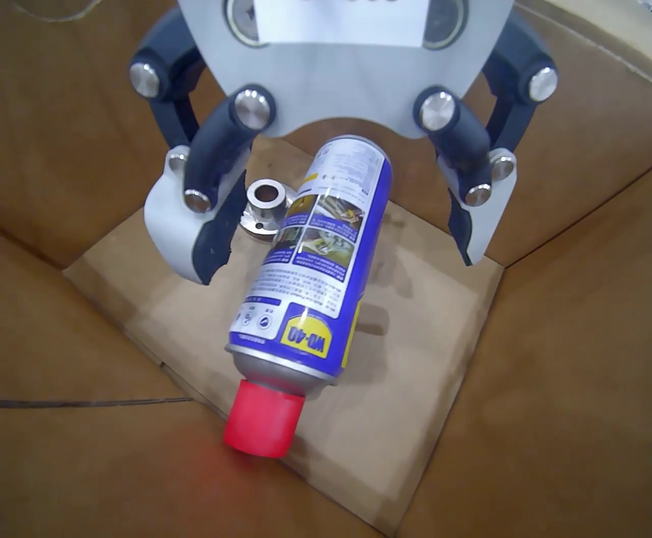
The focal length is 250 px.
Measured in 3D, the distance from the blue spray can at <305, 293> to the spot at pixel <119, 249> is 17.3 cm.
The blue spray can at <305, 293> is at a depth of 11.5 cm.
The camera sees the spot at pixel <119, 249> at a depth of 18.1 cm.
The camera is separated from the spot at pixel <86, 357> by 9.3 cm.
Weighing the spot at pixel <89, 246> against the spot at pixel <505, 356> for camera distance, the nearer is the spot at pixel <505, 356>.
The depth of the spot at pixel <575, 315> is 11.3 cm.
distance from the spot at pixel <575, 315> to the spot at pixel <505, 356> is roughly 4.5 cm
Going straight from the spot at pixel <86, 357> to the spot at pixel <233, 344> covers 6.0 cm.
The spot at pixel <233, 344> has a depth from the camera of 11.3 cm.
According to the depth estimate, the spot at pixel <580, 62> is 10.0 cm from the camera.
